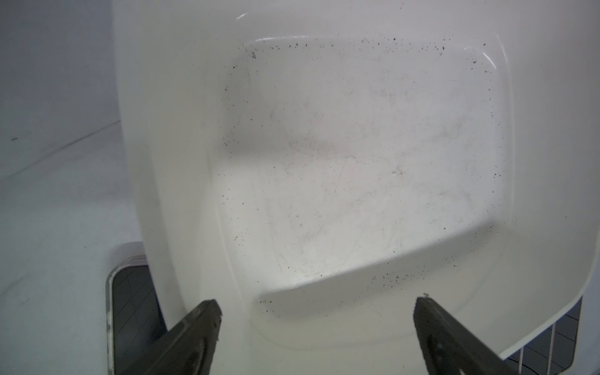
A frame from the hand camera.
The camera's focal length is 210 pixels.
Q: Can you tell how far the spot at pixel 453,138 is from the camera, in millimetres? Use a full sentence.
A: The spot at pixel 453,138 appears at a camera distance of 230 mm.
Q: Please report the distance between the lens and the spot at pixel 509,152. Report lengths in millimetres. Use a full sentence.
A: The spot at pixel 509,152 is at a depth of 258 mm.
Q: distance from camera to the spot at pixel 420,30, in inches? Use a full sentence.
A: From the lens, the spot at pixel 420,30 is about 7.8 in away.
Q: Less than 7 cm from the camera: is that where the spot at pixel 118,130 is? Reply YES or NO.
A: NO
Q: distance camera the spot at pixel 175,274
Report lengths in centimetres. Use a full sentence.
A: In this image, the depth of the spot at pixel 175,274 is roughly 8.9 cm.
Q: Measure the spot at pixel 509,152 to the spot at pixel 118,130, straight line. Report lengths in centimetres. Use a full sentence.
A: A straight line from the spot at pixel 509,152 to the spot at pixel 118,130 would be 39.0 cm long.
